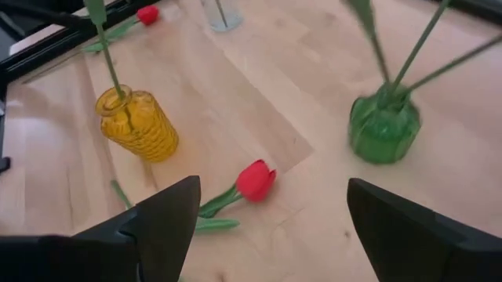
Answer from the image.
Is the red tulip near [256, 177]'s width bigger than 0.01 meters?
Yep
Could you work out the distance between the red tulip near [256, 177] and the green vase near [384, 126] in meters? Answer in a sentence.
The segment joining the red tulip near [256, 177] and the green vase near [384, 126] has a length of 0.14 meters.
